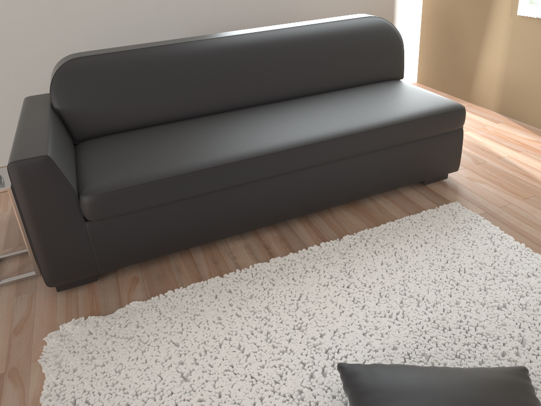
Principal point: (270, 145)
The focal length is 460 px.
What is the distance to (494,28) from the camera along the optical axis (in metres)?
3.44

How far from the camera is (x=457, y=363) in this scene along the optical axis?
1535 millimetres

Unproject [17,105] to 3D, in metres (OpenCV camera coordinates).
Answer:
(-1.71, -0.27, 3.14)

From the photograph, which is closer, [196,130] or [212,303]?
[212,303]

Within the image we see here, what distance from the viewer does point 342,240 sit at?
2178 millimetres

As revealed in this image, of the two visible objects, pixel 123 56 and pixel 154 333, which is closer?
pixel 154 333

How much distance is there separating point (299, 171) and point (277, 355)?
34.7 inches

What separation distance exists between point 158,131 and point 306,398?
4.70ft

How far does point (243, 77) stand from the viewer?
260 centimetres

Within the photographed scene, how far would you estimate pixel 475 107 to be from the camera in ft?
12.2

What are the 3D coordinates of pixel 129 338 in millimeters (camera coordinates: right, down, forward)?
(-525, 717, 1727)

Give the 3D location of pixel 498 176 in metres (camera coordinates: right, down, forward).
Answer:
(1.32, 0.18, 2.70)

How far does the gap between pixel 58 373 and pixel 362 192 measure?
5.14 ft

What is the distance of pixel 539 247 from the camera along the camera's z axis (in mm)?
2101

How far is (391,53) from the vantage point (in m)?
2.93

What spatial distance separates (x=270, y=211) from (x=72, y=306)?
3.11 feet

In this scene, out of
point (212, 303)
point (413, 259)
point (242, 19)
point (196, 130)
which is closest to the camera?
point (212, 303)

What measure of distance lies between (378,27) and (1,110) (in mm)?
2543

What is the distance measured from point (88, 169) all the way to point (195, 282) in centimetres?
68

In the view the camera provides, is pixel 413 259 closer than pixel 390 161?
Yes

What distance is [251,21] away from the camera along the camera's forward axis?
140 inches

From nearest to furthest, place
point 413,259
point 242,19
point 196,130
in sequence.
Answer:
1. point 413,259
2. point 196,130
3. point 242,19

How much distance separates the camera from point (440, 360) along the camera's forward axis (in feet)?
5.09
